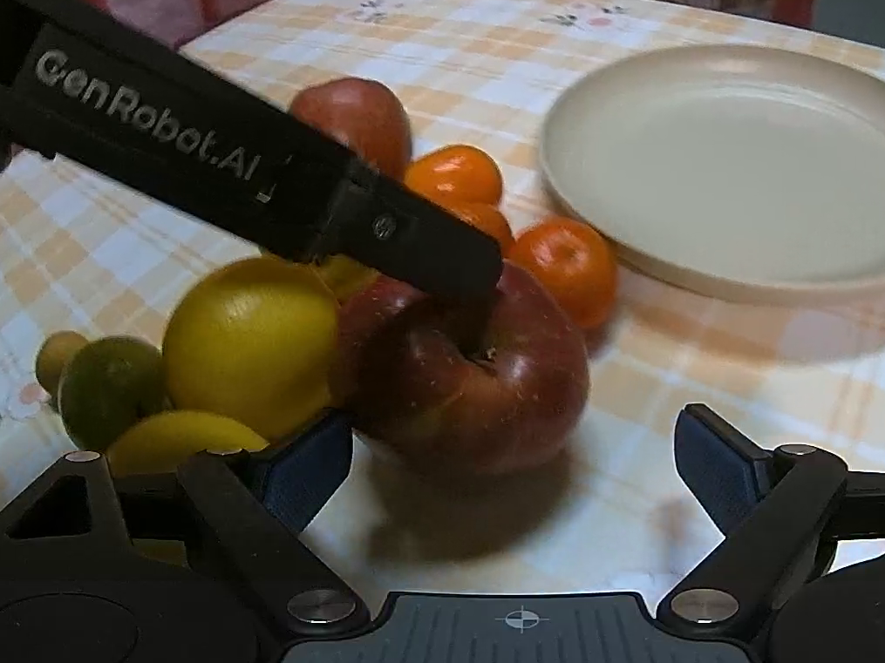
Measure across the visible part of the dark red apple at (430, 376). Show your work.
Real span ≈ 6.1 cm
Endpoints: (332, 387), (586, 359)
Span in pixels = √((586 - 332)² + (387 - 359)²) = 256 px
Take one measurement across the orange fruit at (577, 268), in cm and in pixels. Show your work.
Real span ≈ 3.8 cm
Endpoints: (532, 226), (614, 303)
Span in pixels = √((614 - 532)² + (303 - 226)²) = 112 px
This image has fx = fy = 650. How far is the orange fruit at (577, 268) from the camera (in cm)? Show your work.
Depth = focal length × real span / span in pixels = 650 × 3.8 / 112 = 22.1 cm
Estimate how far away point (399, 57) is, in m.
0.43
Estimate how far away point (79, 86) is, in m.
0.06
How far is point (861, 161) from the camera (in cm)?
27.5
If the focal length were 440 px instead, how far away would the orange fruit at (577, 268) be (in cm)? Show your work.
Depth = focal length × real span / span in pixels = 440 × 3.8 / 112 = 14.9 cm
